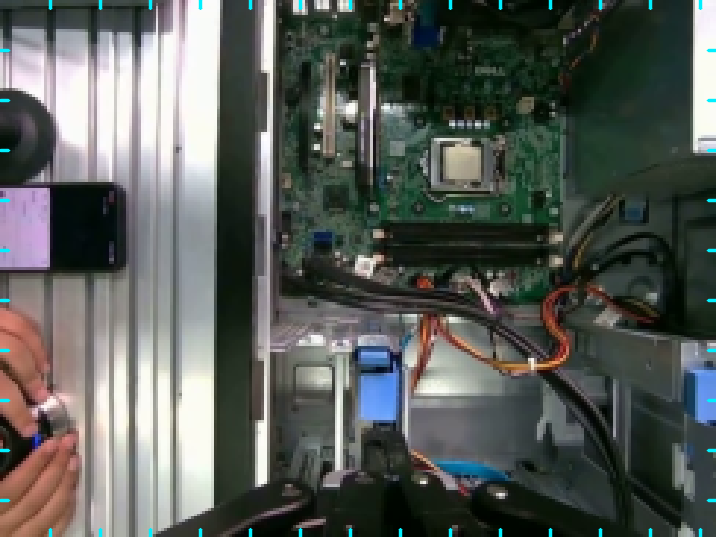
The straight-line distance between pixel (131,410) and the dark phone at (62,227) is 17.4 cm.
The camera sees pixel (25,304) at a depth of 39.8 cm.
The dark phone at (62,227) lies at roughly 38.5 cm from the camera.
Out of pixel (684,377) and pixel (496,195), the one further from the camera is pixel (496,195).
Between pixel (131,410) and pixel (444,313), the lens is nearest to pixel (444,313).
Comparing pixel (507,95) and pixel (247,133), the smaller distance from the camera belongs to pixel (247,133).
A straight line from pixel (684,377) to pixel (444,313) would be 14.4 cm long.
